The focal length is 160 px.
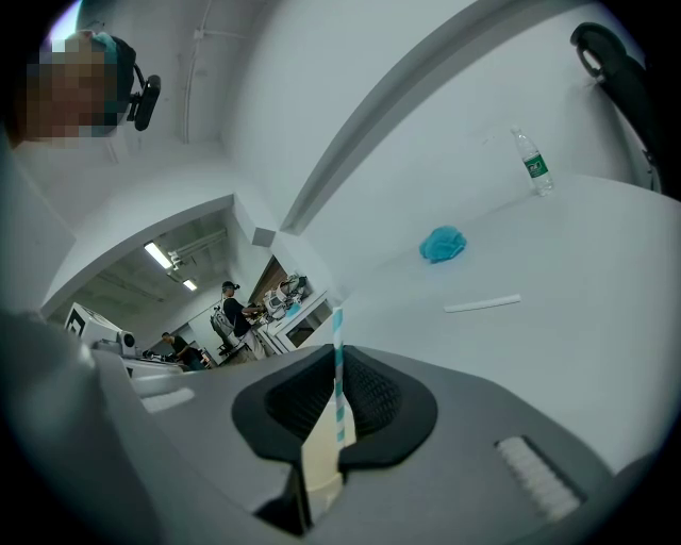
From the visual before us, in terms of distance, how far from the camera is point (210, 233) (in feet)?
10.345

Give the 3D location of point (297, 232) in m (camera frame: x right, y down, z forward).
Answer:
(-0.457, -0.384, 1.634)

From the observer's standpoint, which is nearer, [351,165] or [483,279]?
[483,279]

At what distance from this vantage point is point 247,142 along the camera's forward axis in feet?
3.876

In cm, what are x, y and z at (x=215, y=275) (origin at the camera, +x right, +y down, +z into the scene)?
(-461.1, 22.3, 503.6)

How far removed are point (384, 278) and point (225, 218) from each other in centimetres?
351.8

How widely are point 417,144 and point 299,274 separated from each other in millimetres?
1442

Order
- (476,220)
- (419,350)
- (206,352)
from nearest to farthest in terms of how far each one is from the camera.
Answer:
(419,350)
(476,220)
(206,352)

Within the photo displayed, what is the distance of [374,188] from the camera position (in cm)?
91.0

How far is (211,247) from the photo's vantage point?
375.1cm

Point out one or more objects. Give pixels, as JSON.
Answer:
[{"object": "teal-and-white striped straw", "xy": [338, 366]}]

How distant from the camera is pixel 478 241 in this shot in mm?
384

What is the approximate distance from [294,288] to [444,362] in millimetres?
1375

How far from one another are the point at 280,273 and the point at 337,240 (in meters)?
1.646

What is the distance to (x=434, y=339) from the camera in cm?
22.3

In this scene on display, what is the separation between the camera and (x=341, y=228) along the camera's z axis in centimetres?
124.2

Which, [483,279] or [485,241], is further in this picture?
[485,241]

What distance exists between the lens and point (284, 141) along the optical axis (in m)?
0.939
